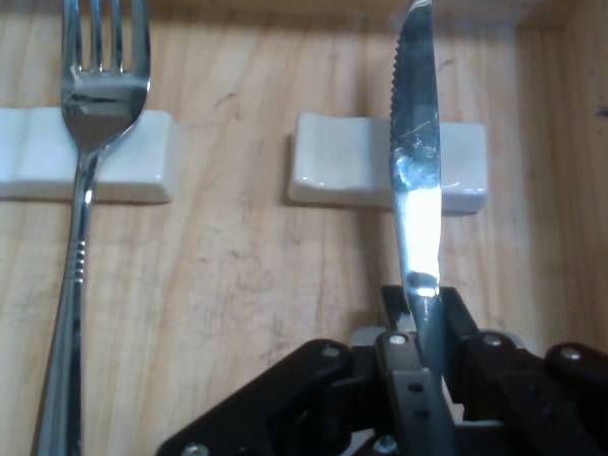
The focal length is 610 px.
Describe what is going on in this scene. A black gripper is at the handle of a shiny metal knife, which lies over a small glossy rest. A metal fork lies over a similar rest to the left. Both are above a pale wooden surface with raised wooden sides.
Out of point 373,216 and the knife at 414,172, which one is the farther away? Point 373,216 is the more distant one.
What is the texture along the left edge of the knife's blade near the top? Serrated, with small teeth
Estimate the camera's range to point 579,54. The depth is 24.8 cm.
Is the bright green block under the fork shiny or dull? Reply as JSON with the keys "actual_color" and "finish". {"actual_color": "white", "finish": "shiny"}
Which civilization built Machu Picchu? The Inca
